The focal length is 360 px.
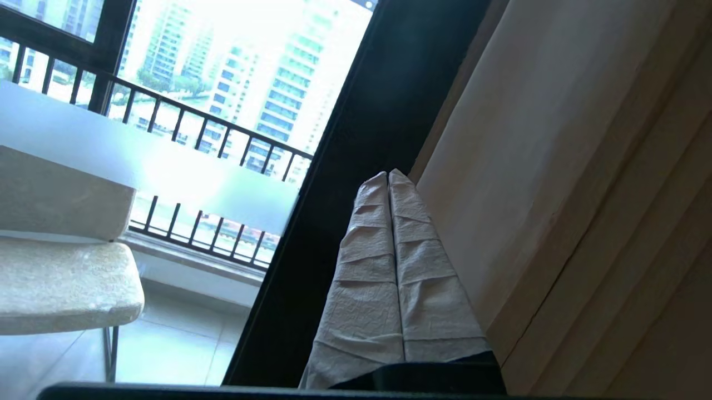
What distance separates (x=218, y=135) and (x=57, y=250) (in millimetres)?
915

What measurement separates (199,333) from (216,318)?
6.17 inches

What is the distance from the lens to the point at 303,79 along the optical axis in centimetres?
202.0

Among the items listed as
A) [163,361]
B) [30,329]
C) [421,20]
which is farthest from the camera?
[163,361]

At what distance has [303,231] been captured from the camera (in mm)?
484

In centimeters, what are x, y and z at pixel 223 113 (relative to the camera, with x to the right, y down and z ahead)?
(-74.2, -51.3, 198.6)

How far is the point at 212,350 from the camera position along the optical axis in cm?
181.5

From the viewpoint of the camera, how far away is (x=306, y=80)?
2023mm

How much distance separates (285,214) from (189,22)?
1.813 m

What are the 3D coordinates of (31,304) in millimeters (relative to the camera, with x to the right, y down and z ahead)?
(-1068, 319, 1173)

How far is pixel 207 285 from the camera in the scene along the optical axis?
81.71 inches

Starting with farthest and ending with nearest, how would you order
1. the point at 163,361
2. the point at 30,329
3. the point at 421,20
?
1. the point at 163,361
2. the point at 30,329
3. the point at 421,20

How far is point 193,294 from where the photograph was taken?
2103 millimetres

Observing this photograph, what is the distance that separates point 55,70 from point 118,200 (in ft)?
2.517

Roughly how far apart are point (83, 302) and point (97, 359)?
42.8 centimetres

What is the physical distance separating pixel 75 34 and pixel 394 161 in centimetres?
206.2

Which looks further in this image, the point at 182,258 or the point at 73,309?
the point at 182,258

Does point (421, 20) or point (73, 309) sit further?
point (73, 309)

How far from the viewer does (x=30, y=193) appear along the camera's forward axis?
56.86 inches

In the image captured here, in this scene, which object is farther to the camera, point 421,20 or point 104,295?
point 104,295

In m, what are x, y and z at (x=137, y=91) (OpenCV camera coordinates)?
(-1.152, -0.598, 1.861)

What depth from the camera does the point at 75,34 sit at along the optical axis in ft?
5.721

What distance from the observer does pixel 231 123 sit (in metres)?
2.008
